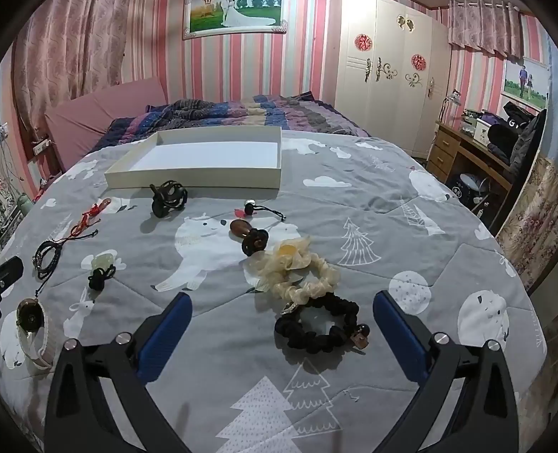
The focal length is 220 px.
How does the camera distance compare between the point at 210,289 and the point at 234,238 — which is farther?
the point at 234,238

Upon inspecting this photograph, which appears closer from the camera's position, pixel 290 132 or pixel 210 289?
pixel 210 289

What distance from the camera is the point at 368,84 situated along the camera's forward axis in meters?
1.952

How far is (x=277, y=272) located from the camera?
0.195 meters

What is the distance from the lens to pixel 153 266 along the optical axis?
20.7cm

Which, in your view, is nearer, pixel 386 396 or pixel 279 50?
pixel 386 396

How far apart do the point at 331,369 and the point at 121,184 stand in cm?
41.8

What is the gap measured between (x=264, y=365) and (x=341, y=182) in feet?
1.009

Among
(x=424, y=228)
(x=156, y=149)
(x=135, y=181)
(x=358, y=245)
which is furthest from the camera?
(x=156, y=149)

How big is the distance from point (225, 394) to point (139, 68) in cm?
315.3

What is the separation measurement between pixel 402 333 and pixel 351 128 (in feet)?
4.634

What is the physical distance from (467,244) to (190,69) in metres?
3.265

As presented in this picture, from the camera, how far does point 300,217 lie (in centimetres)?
28.3

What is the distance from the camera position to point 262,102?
2113 millimetres

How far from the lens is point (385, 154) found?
49.3 cm

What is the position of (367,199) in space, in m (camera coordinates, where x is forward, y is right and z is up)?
(0.324, 0.139, 0.042)

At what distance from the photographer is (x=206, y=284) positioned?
0.198 meters

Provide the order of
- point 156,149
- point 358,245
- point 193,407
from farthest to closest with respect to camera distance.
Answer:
1. point 156,149
2. point 358,245
3. point 193,407

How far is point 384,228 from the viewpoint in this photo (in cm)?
27.4

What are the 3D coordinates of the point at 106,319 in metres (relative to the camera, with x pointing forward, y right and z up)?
(0.151, -0.170, -0.090)

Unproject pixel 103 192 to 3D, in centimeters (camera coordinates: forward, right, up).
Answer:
(31.9, -33.8, 6.6)

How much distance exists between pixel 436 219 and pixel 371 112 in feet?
8.045

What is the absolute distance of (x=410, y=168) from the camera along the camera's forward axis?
0.439 metres
